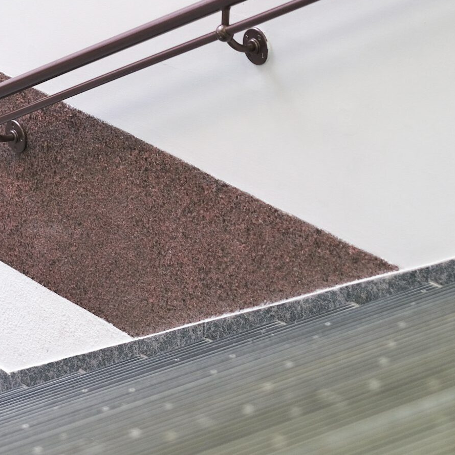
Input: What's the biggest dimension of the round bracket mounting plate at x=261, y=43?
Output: Estimated 0.08 metres.
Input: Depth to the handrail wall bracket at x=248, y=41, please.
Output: Somewhere near 2.05 metres.
